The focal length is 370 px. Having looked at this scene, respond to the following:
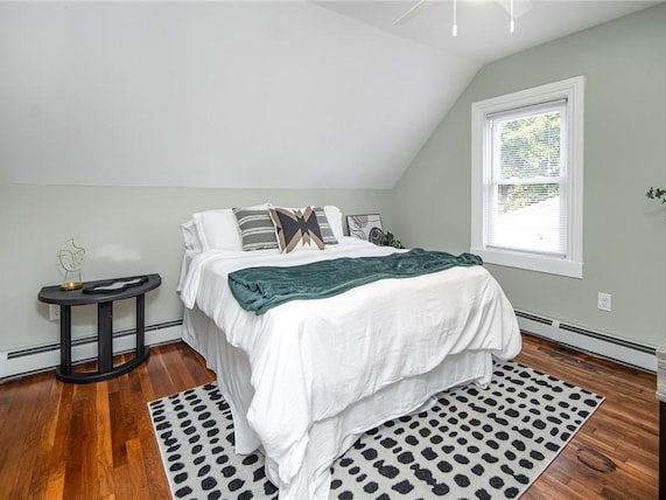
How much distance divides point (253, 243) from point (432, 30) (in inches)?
81.0

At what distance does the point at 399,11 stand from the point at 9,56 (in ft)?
7.37

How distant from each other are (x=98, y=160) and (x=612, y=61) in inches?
146

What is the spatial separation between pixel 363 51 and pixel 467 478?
9.13 ft

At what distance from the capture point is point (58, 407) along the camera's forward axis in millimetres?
2158

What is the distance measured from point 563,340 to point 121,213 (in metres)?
3.63

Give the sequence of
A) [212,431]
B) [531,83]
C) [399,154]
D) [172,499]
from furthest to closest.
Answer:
1. [399,154]
2. [531,83]
3. [212,431]
4. [172,499]

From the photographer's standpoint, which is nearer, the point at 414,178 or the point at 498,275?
the point at 498,275

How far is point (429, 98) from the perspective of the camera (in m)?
3.55

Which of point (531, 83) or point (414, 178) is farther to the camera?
point (414, 178)

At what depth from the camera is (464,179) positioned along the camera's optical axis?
12.1ft

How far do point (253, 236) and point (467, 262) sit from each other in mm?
1522

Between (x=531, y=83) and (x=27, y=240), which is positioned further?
(x=531, y=83)

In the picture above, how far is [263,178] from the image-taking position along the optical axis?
11.3 feet

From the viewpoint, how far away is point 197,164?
303cm

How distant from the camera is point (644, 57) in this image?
2.49 metres

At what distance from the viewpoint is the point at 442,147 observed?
389 centimetres

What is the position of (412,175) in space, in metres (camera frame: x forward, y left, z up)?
(4.30, -0.92, 0.86)

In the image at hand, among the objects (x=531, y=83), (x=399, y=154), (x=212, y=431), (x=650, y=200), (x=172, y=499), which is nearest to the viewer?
(x=172, y=499)

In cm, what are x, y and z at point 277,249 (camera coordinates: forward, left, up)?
(283, 42, 0)

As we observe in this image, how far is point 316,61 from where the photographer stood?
273 cm

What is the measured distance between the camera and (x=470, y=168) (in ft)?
11.9

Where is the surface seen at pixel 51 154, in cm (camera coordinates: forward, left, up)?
(248, 186, 63)
